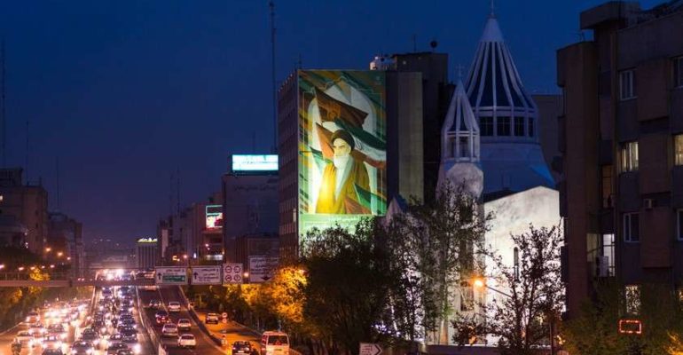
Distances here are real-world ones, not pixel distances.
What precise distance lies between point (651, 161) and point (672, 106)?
223 cm

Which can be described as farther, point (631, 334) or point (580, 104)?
point (580, 104)

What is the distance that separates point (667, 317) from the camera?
45.7 meters

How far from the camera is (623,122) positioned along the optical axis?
54.2 meters

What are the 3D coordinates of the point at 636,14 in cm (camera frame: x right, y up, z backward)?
(1117, 616, -5556)

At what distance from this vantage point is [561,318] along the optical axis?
2388 inches

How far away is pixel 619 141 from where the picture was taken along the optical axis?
5419cm

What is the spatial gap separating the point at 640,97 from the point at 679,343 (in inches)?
452

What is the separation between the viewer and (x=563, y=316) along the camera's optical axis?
60.8 meters

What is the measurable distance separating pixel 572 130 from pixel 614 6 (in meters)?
5.57

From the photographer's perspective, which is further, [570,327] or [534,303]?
[534,303]

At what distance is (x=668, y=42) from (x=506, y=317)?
54.3 ft

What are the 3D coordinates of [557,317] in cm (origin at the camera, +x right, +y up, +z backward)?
(876, -566, -5950)

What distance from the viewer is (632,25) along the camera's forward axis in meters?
55.1

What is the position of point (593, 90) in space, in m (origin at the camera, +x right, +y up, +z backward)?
(10.01, 3.47, -58.22)

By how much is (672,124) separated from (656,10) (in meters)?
6.19

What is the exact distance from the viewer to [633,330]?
46125 mm

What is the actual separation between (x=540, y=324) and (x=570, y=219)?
7243 millimetres

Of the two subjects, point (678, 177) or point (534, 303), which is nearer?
point (678, 177)

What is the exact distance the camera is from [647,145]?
52.0 m

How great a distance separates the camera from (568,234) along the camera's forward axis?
5978 centimetres
